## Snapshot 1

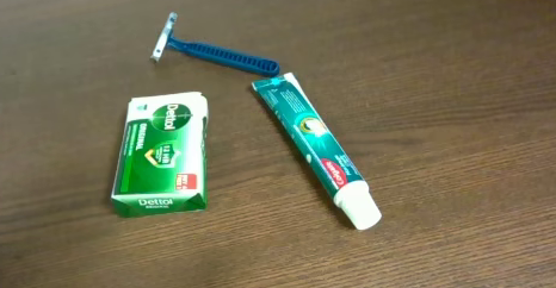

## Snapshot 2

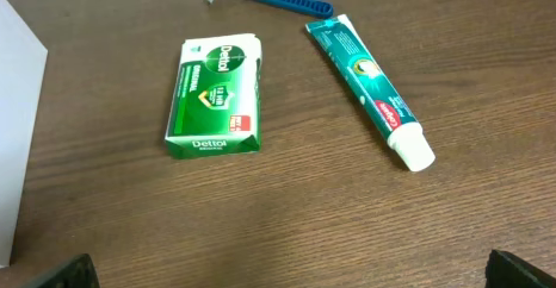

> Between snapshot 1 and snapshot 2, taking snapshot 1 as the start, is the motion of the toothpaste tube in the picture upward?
yes
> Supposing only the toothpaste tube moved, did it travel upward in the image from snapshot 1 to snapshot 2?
yes
